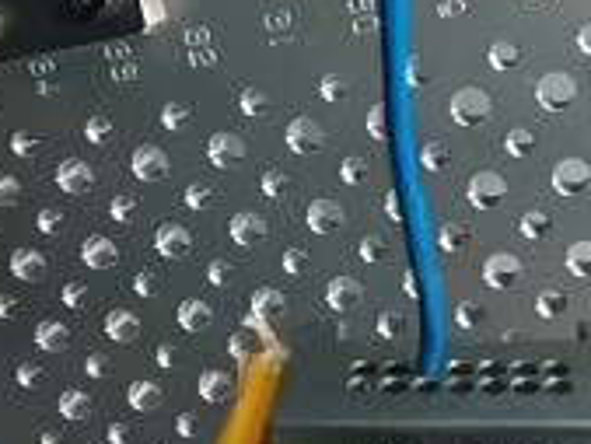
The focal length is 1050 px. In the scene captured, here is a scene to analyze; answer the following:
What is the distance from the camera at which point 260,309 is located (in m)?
0.267

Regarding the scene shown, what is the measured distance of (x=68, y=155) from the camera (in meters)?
0.269

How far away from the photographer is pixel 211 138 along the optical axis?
25.7 cm

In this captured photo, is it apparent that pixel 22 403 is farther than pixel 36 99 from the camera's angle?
Yes

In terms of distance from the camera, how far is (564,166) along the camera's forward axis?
23.6cm

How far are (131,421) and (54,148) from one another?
0.075 m

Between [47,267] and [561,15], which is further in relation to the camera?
[47,267]

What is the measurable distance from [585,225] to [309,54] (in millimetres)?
75

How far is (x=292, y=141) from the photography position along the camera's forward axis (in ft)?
0.826

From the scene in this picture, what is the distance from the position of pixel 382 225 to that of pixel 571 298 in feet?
0.159

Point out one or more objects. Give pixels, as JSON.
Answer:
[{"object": "blue cable", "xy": [400, 57]}]

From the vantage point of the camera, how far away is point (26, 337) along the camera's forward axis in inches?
11.37

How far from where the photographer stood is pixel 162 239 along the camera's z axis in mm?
269

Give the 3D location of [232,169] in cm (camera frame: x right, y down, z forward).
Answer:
(-1.5, -1.3, 25.8)

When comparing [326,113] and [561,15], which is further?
[326,113]

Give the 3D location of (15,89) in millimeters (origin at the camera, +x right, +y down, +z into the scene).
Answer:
(-67, -32, 267)

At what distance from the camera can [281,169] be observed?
0.255 metres

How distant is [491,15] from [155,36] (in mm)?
79
